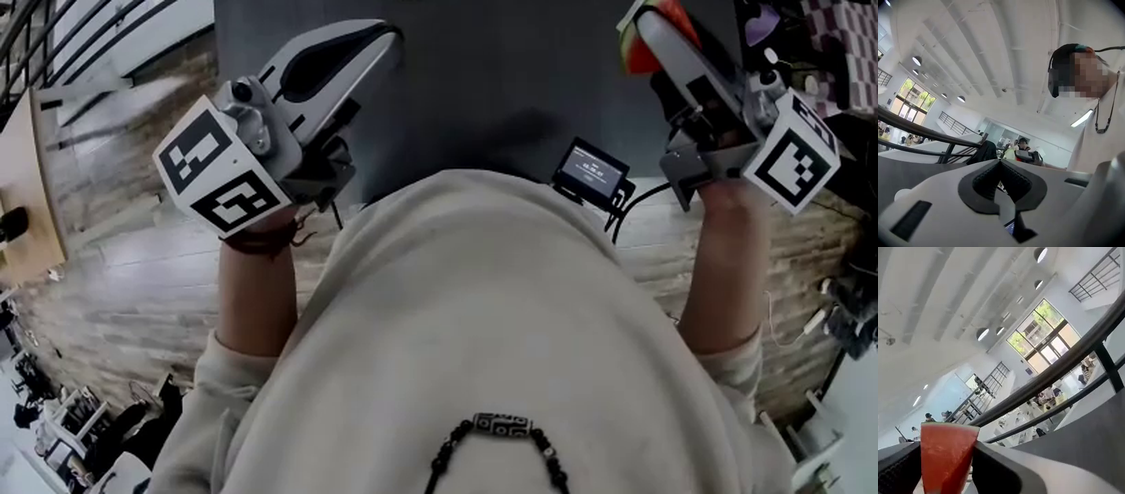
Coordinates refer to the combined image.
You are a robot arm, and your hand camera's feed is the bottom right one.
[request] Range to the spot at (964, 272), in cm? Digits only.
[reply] 274.2
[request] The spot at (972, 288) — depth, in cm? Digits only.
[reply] 334.1
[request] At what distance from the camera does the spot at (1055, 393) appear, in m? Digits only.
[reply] 5.410
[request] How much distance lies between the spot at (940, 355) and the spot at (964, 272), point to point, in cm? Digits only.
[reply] 253.8
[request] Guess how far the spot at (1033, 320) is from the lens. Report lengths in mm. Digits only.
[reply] 6638
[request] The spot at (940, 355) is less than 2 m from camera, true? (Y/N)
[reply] N
